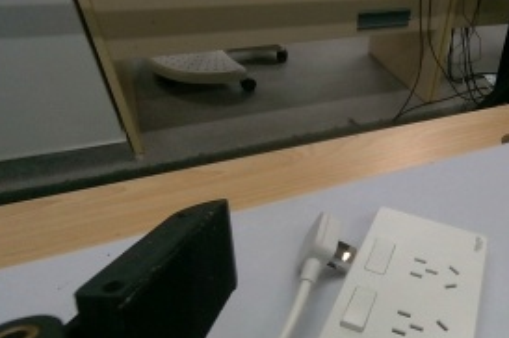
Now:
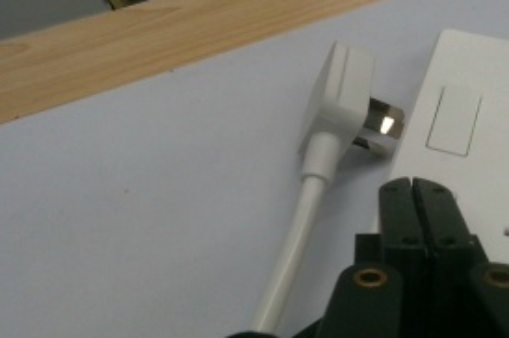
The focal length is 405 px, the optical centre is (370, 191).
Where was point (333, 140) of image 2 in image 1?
[317, 261]
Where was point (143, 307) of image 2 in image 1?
out of view
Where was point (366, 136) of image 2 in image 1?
[335, 261]
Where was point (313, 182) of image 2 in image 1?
[305, 283]
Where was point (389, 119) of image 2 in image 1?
[347, 253]
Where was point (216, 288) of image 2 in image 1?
out of view
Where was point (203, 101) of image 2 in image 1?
[242, 234]
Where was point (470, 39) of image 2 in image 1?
[394, 214]
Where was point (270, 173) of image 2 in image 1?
[279, 279]
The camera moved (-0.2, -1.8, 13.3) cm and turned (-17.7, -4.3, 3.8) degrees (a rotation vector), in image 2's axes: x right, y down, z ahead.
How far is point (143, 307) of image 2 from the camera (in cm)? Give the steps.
In image 1: out of view, so can't triangulate
Depth by eye ≈ 13.2 cm
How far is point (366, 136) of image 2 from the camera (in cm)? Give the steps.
In image 1: (335, 261)
Lens distortion: small
With the camera's turn undone = (335, 261) rotated by (17.7, 4.3, -3.8) degrees = (366, 136)
Disparity in x = 366 - 366 = 0 px, too small to triangulate
Depth by eye ≈ 15.2 cm
